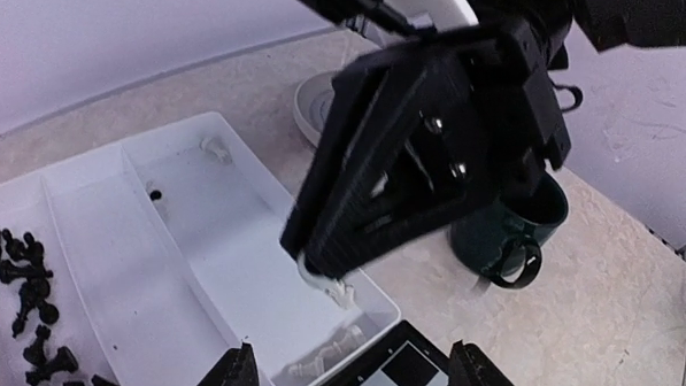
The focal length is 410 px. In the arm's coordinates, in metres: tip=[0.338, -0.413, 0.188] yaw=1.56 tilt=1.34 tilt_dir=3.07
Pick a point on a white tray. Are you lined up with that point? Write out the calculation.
White tray: pixel (180, 278)
Going straight down, the gripper lands: below the picture
Gap right in the picture ≈ -0.092 m
Gap up in the picture ≈ 0.125 m
Picture right, in the arm's axes = (cos(yaw), sin(yaw)) = (cos(1.56), sin(1.56)) = (0.011, 1.000)
Picture up, in the arm's axes = (-sin(yaw), cos(yaw)) = (-1.000, 0.011)
Move = gap right × picture right + gap up × picture up = -0.092 × (0.011, 1.000) + 0.125 × (-1.000, 0.011) = (-0.126, -0.091) m
Target = tip + move = (0.338, -0.413) + (-0.126, -0.091) = (0.212, -0.504) m
Length of the move = √((-0.126)² + (-0.091)²) = 0.155 m
Lined up (within 0.02 m)? 0.155 ≥ 0.02, so no
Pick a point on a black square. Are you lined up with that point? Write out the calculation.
Black square: pixel (410, 370)
Going straight down, the gripper lands: below the picture
Gap right in the picture ≈ 0.080 m
Gap up in the picture ≈ 0.065 m
Picture right, in the arm's axes = (cos(yaw), sin(yaw)) = (cos(1.56), sin(1.56)) = (0.011, 1.000)
Picture up, in the arm's axes = (-sin(yaw), cos(yaw)) = (-1.000, 0.011)
Move = gap right × picture right + gap up × picture up = 0.080 × (0.011, 1.000) + 0.065 × (-1.000, 0.011) = (-0.064, 0.081) m
Target = tip + move = (0.338, -0.413) + (-0.064, 0.081) = (0.274, -0.332) m
Length of the move = √((-0.064)² + 0.081²) = 0.103 m
Lined up (within 0.02 m)? 0.103 ≥ 0.02, so no
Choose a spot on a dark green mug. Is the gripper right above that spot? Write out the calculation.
Dark green mug: pixel (498, 241)
Going straight down, the gripper lands: below the picture
Gap right in the picture ≈ 0.161 m
Gap up in the picture ≈ 0.168 m
Picture right, in the arm's axes = (cos(yaw), sin(yaw)) = (cos(1.56), sin(1.56)) = (0.011, 1.000)
Picture up, in the arm's axes = (-sin(yaw), cos(yaw)) = (-1.000, 0.011)
Move = gap right × picture right + gap up × picture up = 0.161 × (0.011, 1.000) + 0.168 × (-1.000, 0.011) = (-0.166, 0.163) m
Target = tip + move = (0.338, -0.413) + (-0.166, 0.163) = (0.172, -0.250) m
Length of the move = √((-0.166)² + 0.163²) = 0.233 m
Lined up (within 0.02 m)? 0.233 ≥ 0.02, so no
